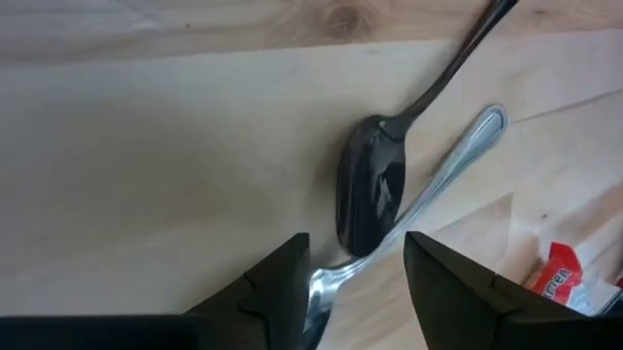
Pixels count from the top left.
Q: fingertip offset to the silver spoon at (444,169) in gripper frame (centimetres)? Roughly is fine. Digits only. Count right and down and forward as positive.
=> [+4, -1, +5]
